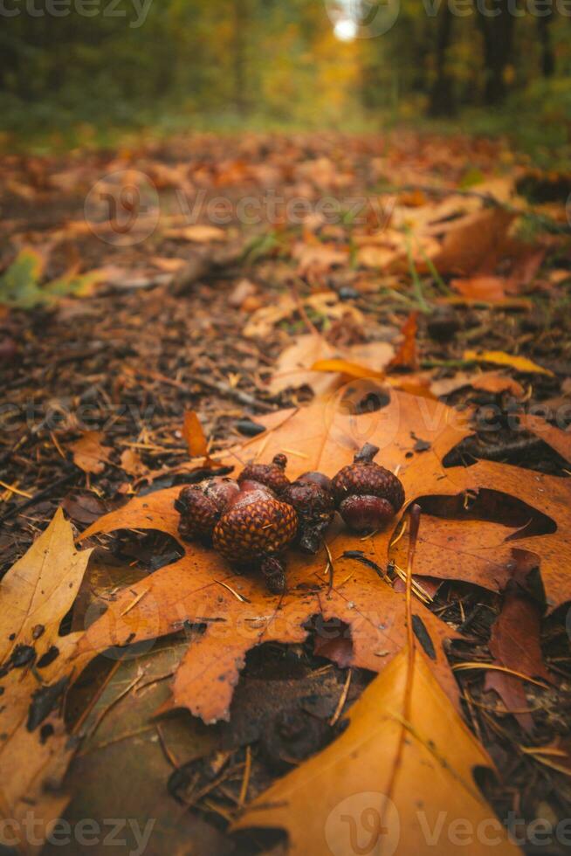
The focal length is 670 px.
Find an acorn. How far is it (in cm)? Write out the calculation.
Position in the image: (257, 532)
Edges: (244, 479), (271, 590)
Span in pixels = sqrt((271 - 244)^2 + (590 - 479)^2) = 114 px
True span: about 2.5 cm
Depth = focal length * true span / span in pixels = 670 * 2.5 / 114 = 14.7 cm
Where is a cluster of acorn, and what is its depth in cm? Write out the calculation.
Position in the image: (285, 509)
Edges: (178, 528), (402, 488)
Span in pixels = sqrt((402 - 178)^2 + (528 - 488)^2) = 228 px
True span: about 5.3 cm
Depth = focal length * true span / span in pixels = 670 * 5.3 / 228 = 15.6 cm
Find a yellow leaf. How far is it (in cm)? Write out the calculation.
Position in the image: (506, 361)
Edges: (464, 352), (552, 371)
Span in pixels = sqrt((552 - 464)^2 + (371 - 352)^2) = 90 px
True span: about 2.9 cm
Depth = focal length * true span / span in pixels = 670 * 2.9 / 90 = 21.6 cm
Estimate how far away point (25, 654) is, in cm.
13.3
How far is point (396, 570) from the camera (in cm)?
14.9
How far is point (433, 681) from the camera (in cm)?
12.4
